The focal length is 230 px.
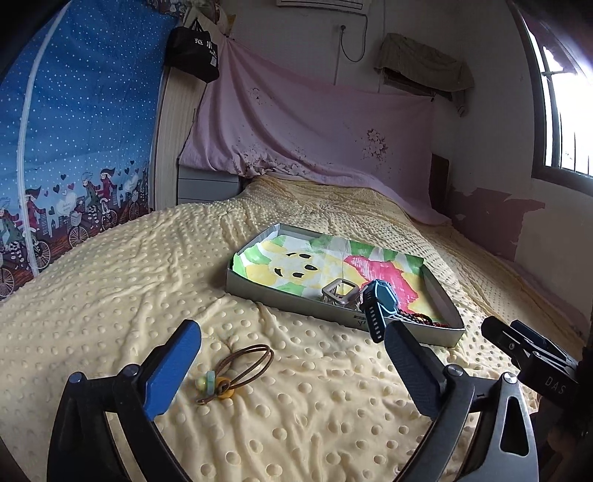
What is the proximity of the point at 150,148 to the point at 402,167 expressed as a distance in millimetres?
1608

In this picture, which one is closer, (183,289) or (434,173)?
(183,289)

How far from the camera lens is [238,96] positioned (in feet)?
4.155

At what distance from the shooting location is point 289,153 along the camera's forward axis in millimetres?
1278

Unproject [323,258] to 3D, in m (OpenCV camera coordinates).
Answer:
(0.061, 0.001, 0.449)

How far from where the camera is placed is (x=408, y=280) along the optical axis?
16.79 inches

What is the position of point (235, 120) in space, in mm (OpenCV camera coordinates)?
(-371, -895, 1257)

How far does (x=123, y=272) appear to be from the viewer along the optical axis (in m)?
0.257

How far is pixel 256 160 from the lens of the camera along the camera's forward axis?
1223mm

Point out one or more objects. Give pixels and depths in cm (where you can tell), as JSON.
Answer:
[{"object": "brown cord bracelet", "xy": [237, 367]}, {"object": "beige watch", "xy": [341, 291], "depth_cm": 29.6}, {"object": "pink cloth", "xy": [315, 129], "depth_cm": 140.4}, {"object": "yellow bedspread", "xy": [111, 296], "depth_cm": 21.3}, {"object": "shallow grey tray", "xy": [281, 298], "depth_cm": 27.1}, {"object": "blue watch", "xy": [378, 307], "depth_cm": 23.7}]

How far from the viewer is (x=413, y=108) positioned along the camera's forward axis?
4.226 ft

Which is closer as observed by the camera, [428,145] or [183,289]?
[183,289]

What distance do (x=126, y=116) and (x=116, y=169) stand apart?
0.784ft

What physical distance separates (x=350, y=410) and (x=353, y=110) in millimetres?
1741

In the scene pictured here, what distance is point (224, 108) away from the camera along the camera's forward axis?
3.995ft

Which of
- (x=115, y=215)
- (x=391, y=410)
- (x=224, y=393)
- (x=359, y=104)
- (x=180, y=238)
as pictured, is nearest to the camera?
(x=224, y=393)

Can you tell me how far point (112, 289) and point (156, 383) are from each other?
243mm

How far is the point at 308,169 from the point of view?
4.102 feet
